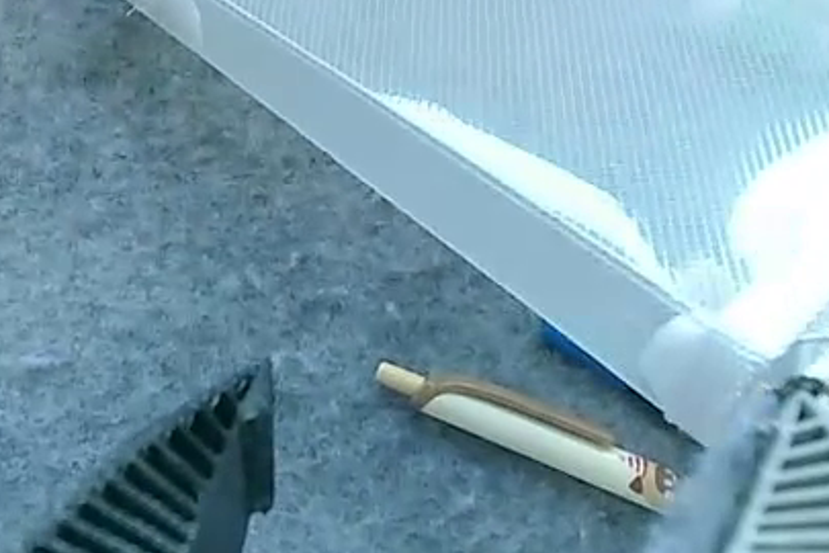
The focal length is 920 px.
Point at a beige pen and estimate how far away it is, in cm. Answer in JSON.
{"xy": [510, 418], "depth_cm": 23.5}
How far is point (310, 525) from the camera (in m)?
0.232
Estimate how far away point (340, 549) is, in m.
0.230
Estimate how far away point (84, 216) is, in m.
0.268
